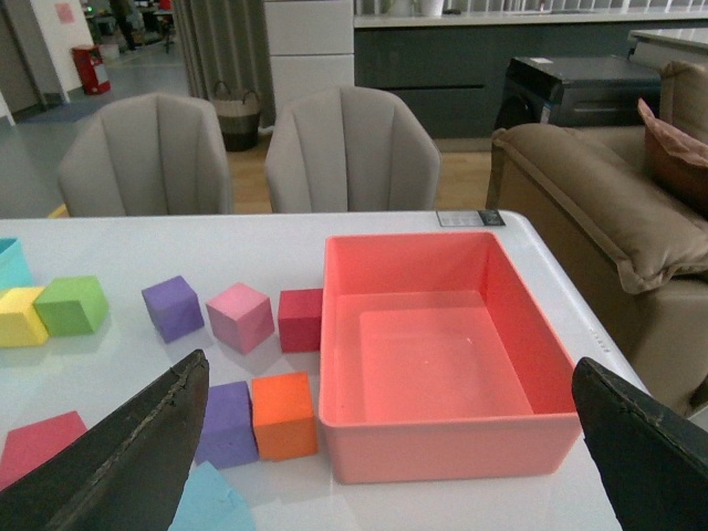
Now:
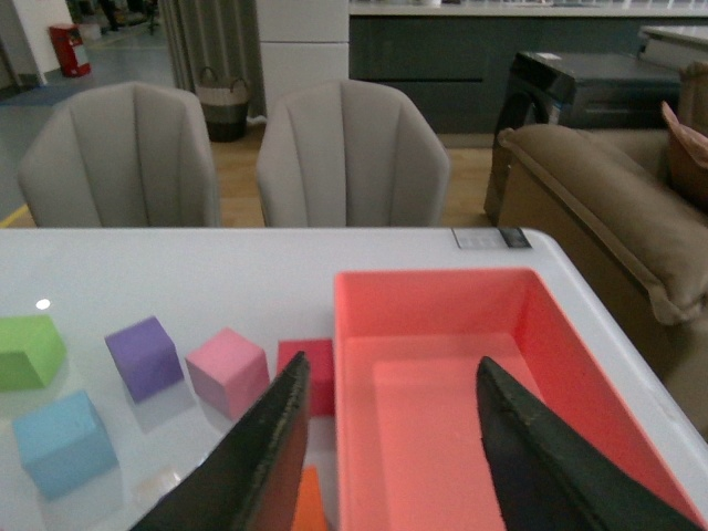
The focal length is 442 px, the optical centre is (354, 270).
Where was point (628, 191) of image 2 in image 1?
[605, 180]
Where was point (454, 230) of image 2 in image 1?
[438, 212]
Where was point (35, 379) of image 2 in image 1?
[87, 326]
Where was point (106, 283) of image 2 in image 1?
[138, 259]
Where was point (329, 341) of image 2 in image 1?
[321, 290]
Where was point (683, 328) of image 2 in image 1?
[648, 297]
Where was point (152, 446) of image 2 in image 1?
hidden
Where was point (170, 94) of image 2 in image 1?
[189, 102]
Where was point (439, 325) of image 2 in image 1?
[416, 283]
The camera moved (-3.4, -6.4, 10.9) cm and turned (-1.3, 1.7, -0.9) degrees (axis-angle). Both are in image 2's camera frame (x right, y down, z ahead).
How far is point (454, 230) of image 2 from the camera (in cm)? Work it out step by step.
Match in image 1: (438, 212)
Lens distortion: small
Corrected for the turn = (438, 212) rotated by (1.3, -1.7, 0.9) degrees = (426, 203)
Disparity in x = 426 - 454 = -28 px
Pixels from centre = 426 - 354 = 72 px
Depth = (focal length * move right - pixels from centre * move ahead) / disparity = (442 * (-3.4) - 72 * 10.9) / (-28) = (-1502.8 - 784.8) / (-28) = -2287.6 / (-28) = 81.7 cm
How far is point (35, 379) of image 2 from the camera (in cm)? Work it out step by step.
Match in image 1: (87, 326)
Lens distortion: small
Corrected for the turn = (87, 326) rotated by (1.3, -1.7, 0.9) degrees = (69, 312)
Disparity in y = 312 - 379 = -67 px
Pixels from centre = 312 - 270 = 42 px
Depth = (focal length * move down - pixels from centre * move ahead) / disparity = (442 * (-6.4) - 42 * 10.9) / (-67) = (-2828.8 - 457.8) / (-67) = -3286.6 / (-67) = 49.1 cm
